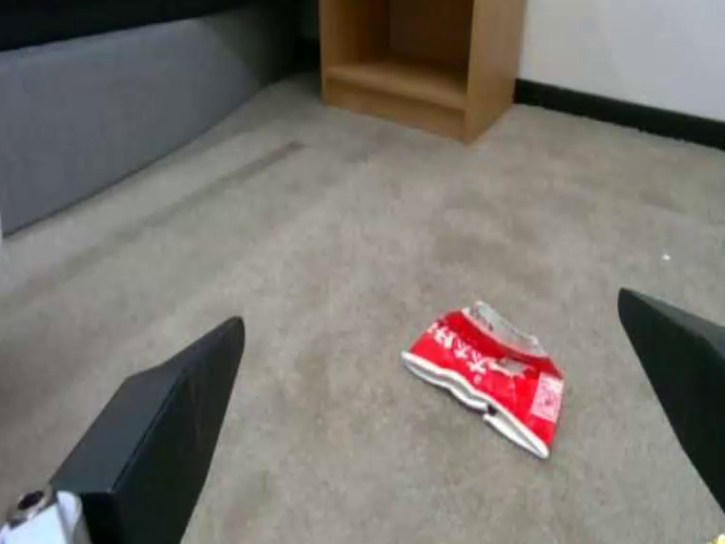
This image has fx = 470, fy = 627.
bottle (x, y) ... Not in view
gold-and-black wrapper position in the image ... No gold-and-black wrapper in this image
